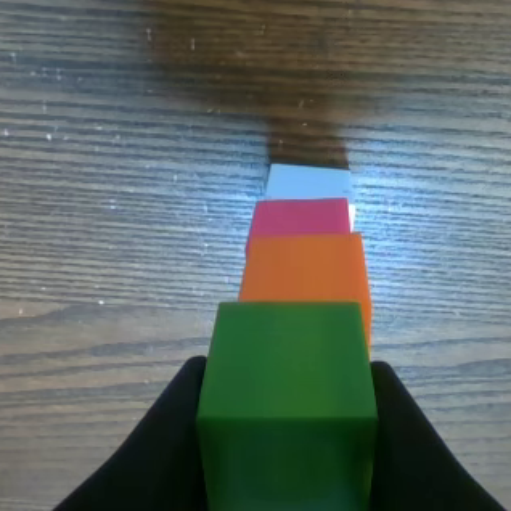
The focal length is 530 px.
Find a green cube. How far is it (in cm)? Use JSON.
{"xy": [288, 397], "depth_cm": 7.7}
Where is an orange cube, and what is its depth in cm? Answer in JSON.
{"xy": [306, 269], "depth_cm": 11.0}
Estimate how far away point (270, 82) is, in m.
0.158
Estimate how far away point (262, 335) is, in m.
0.086
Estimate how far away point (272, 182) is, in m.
0.166
